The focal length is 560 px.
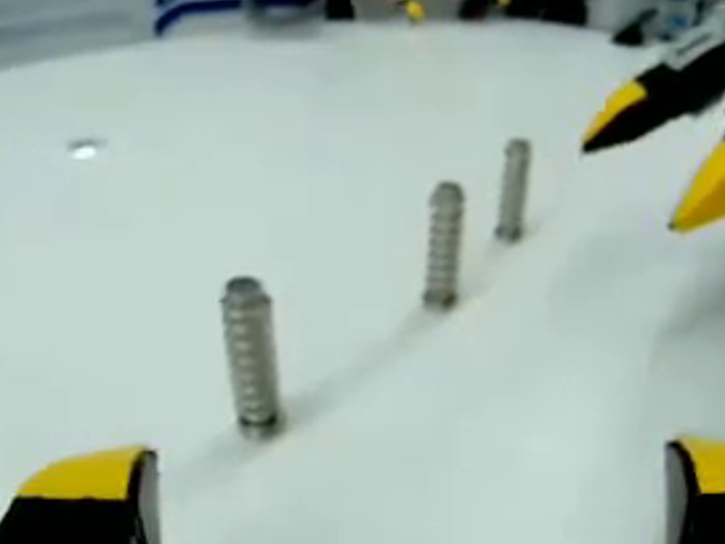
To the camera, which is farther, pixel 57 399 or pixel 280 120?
pixel 280 120

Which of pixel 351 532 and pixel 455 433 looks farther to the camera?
pixel 455 433

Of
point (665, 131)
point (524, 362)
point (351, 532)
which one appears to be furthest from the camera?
point (665, 131)

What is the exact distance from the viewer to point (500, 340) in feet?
0.777

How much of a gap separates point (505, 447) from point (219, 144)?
35.6 cm

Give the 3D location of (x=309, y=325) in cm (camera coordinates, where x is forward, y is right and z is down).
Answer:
(24.5, -2.3, 2.3)

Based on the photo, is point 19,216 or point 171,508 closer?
point 171,508

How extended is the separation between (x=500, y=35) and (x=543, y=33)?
21.4 centimetres

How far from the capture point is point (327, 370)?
22.1cm

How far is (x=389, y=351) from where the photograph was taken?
231mm

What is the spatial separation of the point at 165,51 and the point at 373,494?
2.997 feet

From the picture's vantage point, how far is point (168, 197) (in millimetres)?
356

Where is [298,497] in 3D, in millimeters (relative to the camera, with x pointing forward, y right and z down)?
(167, -21, 71)

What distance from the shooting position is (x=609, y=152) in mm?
467

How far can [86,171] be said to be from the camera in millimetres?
392

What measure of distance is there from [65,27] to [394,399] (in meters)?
1.007

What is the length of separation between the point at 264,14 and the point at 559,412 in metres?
0.981

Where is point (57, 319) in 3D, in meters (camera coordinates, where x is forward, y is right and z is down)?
(0.235, -0.142, 0.026)

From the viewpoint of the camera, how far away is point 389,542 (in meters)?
0.153

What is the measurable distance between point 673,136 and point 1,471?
0.628 metres

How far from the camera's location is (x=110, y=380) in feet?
0.676

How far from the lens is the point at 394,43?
3.252 feet

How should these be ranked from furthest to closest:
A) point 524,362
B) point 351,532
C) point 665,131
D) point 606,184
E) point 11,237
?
point 665,131 > point 606,184 > point 11,237 > point 524,362 > point 351,532
